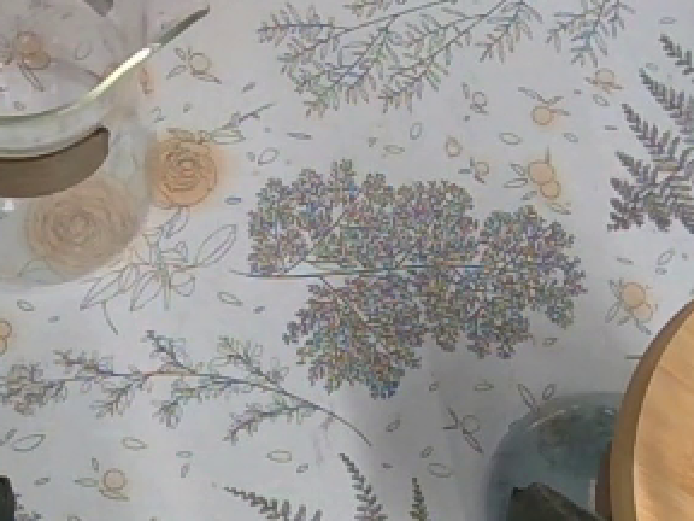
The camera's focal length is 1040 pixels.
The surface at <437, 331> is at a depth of 39 centimetres.
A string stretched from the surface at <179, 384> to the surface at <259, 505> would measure 5 centimetres.
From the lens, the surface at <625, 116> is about 44 centimetres away.
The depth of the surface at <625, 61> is 44 centimetres.
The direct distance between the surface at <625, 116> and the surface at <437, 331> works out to 12 centimetres.
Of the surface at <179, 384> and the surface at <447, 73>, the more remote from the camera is the surface at <447, 73>.
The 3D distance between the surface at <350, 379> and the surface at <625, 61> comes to 18 centimetres.
